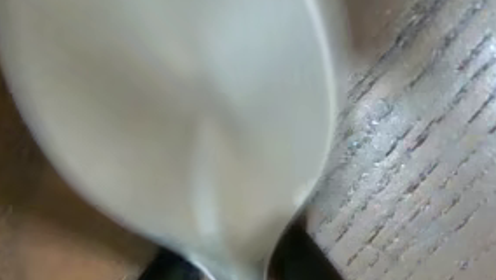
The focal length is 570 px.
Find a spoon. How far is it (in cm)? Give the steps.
Location: (168, 18)
Opposite edges: (29, 127), (342, 28)
Apparent span = √((342 - 29)² + (127 - 28)²) = 328 px
True span ≈ 4.5 cm
Distance = focal length · true span / apparent span = 570 · 4.5 / 328 = 7.8 cm
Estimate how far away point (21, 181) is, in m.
0.086
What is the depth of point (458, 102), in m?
0.079
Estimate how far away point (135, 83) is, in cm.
7.6
